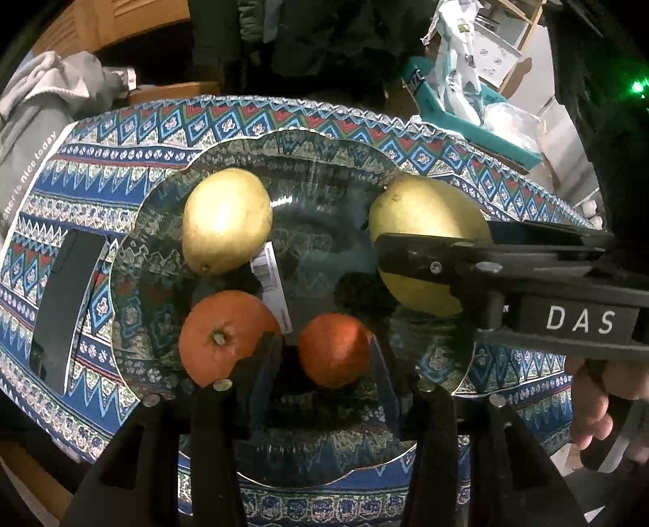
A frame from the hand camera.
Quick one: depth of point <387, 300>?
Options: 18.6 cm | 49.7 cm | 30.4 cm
18.6 cm
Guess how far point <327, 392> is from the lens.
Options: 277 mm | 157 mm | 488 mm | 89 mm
157 mm
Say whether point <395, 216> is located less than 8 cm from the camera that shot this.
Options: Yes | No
No
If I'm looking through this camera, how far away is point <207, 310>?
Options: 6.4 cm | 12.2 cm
12.2 cm
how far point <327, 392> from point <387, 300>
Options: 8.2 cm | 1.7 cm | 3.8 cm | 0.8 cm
8.2 cm
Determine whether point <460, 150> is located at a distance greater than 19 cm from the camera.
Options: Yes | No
Yes
